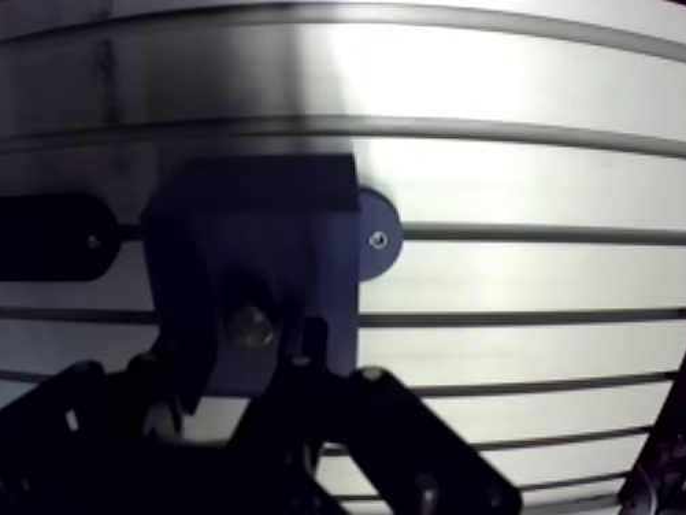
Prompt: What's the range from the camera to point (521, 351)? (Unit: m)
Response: 0.280m

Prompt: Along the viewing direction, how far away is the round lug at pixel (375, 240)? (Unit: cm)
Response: 23.7cm

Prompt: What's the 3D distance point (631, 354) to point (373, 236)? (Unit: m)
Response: 0.184m

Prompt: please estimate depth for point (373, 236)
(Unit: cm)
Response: 23.6cm

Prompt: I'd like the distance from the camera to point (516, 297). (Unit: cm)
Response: 26.4cm

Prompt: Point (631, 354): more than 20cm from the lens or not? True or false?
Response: True

